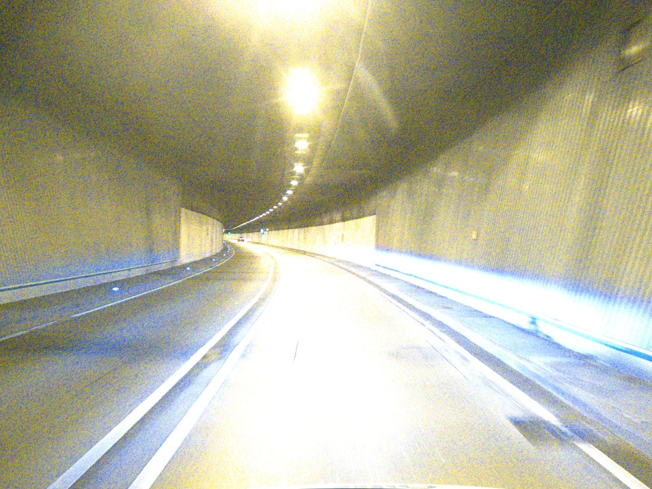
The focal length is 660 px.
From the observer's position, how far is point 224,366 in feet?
26.6

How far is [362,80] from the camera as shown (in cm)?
1419

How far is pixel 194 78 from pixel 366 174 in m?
22.2

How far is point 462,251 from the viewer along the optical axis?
1552 centimetres

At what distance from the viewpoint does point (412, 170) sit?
23.3m

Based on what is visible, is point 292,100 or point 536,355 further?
point 292,100

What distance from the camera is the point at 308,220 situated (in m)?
75.3

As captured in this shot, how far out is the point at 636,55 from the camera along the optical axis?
24.1 feet

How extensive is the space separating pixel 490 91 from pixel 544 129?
137 inches

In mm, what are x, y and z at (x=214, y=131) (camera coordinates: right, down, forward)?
(-3585, -3471, 21328)

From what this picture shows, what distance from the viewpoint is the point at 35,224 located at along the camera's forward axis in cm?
1408

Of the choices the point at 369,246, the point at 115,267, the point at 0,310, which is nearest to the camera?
the point at 0,310

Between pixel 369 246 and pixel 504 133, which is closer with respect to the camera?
pixel 504 133

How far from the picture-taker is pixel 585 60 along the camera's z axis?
865 centimetres

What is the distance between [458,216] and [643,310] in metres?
9.34

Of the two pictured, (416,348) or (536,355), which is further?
(416,348)

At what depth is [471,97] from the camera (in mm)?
15073

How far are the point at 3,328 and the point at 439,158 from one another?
1226cm

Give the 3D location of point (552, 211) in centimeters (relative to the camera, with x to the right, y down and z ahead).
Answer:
(339, -47, 973)

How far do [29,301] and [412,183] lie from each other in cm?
1346

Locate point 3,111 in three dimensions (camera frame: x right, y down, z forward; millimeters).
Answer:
(-5989, -2360, 12474)

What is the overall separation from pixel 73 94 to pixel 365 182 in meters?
23.0

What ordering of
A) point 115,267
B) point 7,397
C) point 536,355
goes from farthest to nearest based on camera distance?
point 115,267
point 536,355
point 7,397
